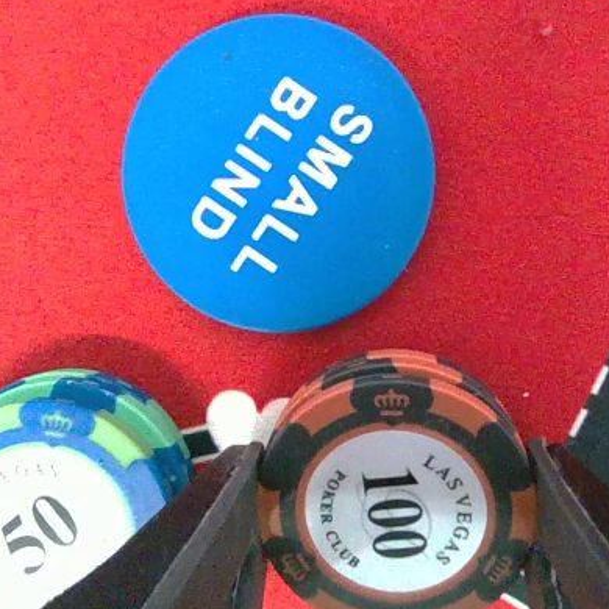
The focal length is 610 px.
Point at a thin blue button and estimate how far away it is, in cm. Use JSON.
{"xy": [281, 166], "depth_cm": 9.2}
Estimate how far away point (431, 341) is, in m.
0.096
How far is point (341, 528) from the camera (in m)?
0.086
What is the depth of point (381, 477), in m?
0.084
